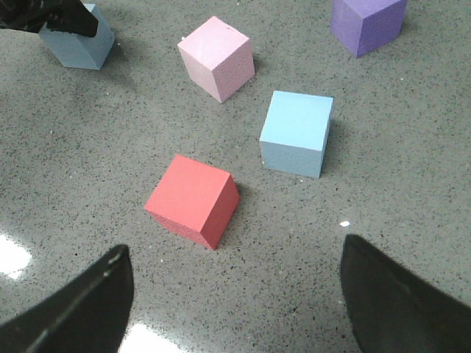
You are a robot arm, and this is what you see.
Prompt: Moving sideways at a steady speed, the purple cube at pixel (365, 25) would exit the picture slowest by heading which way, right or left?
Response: Left

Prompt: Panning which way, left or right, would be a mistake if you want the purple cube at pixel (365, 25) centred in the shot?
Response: Left

